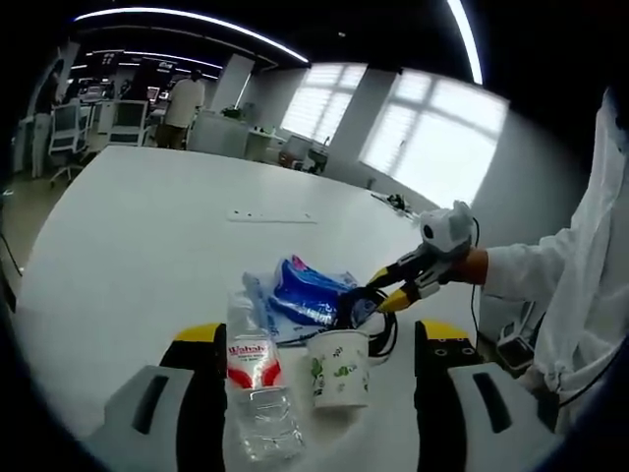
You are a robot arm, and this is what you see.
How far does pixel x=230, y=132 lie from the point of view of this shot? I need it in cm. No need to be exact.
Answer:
About 137cm from the camera.
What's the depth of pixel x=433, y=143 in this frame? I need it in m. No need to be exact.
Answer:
Approximately 2.17m.
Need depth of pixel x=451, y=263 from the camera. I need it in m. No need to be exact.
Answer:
The camera is 0.26m from pixel x=451, y=263.
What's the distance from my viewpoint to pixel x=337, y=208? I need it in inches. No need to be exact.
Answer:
33in or so.
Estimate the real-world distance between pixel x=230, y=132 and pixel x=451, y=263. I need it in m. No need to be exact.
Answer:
Around 1.65m, point to point.
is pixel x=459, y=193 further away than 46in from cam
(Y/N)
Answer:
Y
